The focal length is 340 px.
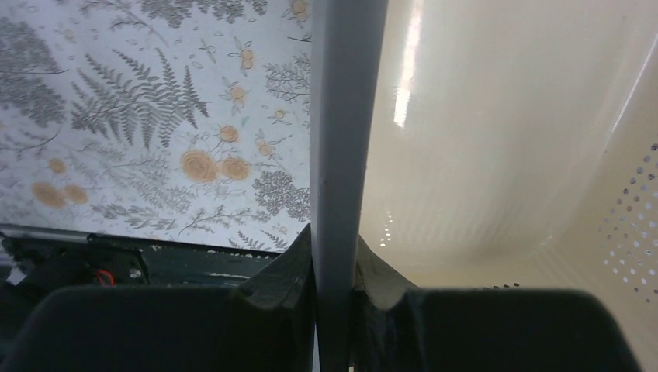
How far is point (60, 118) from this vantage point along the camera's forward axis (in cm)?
34.7

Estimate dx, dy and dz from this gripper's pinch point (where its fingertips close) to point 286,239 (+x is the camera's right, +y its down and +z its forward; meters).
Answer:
(-0.054, 0.041, 0.252)

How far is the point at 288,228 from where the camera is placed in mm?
391

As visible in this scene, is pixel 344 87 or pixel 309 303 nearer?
pixel 344 87

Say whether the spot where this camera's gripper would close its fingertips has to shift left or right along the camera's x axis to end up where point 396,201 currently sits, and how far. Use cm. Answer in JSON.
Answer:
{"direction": "right", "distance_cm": 6.2}

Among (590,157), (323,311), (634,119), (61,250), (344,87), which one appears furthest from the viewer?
(61,250)

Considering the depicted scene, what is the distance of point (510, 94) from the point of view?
0.273 metres

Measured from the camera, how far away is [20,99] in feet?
1.117

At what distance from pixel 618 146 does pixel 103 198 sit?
1.760 feet

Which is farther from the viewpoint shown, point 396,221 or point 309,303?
point 396,221

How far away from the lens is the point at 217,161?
0.353m

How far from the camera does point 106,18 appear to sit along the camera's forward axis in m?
0.286

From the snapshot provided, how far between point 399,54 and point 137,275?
0.437 m

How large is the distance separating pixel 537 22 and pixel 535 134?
94mm

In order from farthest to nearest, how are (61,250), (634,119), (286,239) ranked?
1. (61,250)
2. (286,239)
3. (634,119)

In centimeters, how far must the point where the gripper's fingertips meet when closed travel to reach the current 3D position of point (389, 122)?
16.2

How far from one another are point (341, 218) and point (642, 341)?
332 millimetres

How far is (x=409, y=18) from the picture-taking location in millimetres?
244

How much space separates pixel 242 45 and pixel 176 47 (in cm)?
6.1

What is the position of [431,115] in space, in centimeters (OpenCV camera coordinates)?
(8.4, -6.3, 28.4)

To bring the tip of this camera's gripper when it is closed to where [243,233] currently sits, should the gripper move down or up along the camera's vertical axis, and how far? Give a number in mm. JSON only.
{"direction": "down", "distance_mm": 34}

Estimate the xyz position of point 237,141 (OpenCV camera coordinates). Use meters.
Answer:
(-0.096, -0.049, 0.337)

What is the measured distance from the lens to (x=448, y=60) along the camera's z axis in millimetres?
259

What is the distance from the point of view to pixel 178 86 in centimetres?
31.2

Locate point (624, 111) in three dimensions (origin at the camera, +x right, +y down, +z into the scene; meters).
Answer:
(0.239, -0.065, 0.271)

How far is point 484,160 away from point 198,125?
27.6 cm

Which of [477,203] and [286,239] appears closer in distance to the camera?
[477,203]
